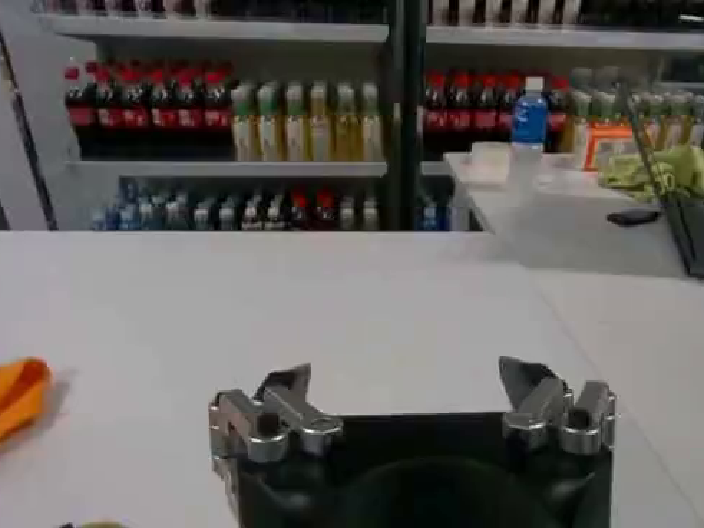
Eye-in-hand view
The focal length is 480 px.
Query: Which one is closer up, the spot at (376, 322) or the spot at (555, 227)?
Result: spot at (376, 322)
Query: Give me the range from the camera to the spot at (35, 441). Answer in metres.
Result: 0.344
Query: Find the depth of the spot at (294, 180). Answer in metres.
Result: 1.581
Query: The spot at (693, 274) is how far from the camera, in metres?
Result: 0.554
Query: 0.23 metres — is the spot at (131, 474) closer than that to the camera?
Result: No.
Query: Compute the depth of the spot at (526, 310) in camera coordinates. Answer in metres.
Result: 0.488
